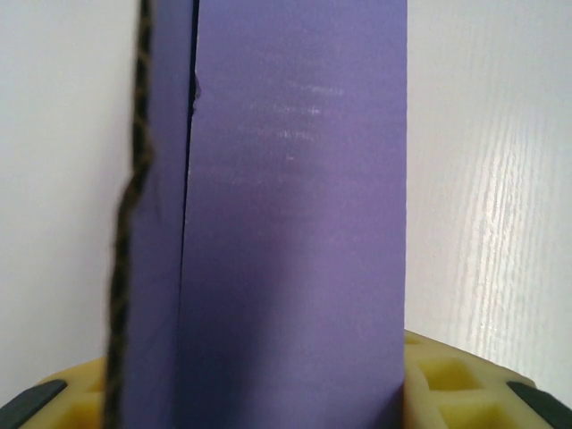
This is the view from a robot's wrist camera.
Q1. Which has the larger depth value, the paper box at (x=295, y=223) or the spot at pixel (x=71, y=110)?
A1. the spot at pixel (x=71, y=110)

Q2. From this vantage point, how far off is the spot at pixel (x=435, y=310)?
A2. 185 mm

Q3. Hey, which is nearer the camera, the spot at pixel (x=54, y=274) or the spot at pixel (x=246, y=235)?
A3. the spot at pixel (x=246, y=235)

Q4. Is the spot at pixel (x=567, y=236) farther from the camera than the spot at pixel (x=334, y=265), or is it the other way around?
A4. the spot at pixel (x=567, y=236)

